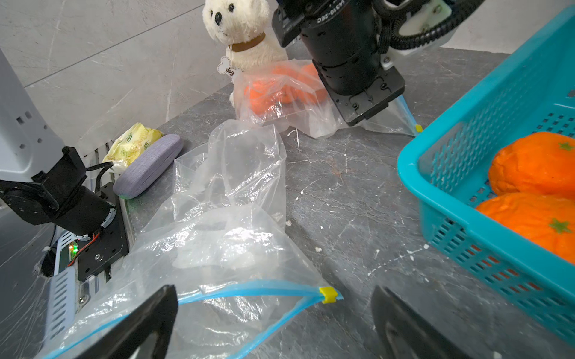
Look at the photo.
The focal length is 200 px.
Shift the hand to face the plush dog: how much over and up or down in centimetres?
left: 8.0 and up: 16.8
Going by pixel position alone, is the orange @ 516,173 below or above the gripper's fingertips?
above
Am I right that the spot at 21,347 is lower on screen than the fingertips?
yes
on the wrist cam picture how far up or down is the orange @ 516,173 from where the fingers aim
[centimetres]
up: 0.7
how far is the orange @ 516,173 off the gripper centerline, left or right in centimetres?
right: 22.6
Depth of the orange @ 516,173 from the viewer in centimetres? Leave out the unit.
19.2
